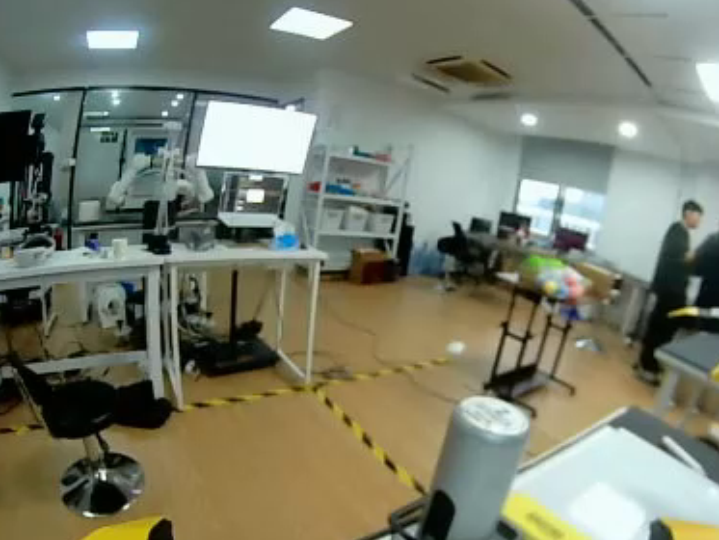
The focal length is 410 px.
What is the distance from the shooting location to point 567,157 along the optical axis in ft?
15.992

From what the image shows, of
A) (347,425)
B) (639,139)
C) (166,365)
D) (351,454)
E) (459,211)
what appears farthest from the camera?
(459,211)

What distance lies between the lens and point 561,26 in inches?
91.06

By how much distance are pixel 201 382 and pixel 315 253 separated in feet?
3.138

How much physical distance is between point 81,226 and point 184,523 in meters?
2.179

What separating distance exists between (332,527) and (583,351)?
3154 millimetres

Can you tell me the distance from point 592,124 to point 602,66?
1.513 metres

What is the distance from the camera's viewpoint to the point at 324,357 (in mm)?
2647

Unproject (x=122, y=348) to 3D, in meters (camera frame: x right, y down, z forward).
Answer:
(-1.611, 0.437, 2.388)

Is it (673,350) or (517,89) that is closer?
(673,350)

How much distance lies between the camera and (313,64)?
14.409ft

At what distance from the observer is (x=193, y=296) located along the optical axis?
10.082 feet

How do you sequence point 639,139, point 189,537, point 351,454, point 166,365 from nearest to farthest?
point 189,537
point 351,454
point 166,365
point 639,139

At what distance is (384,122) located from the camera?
502.4 centimetres

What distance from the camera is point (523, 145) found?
5.485m

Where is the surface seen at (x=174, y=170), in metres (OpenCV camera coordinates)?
(-1.283, -0.730, 2.585)

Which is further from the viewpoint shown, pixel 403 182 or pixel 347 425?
pixel 403 182

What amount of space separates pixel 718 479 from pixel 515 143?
606.8 cm

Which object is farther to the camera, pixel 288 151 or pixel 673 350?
pixel 288 151

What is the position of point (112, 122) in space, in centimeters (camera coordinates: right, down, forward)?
(-315.4, -201.5, 429.3)

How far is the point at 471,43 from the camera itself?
3.105m

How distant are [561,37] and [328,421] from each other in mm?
3105

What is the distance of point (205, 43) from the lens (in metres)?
3.727
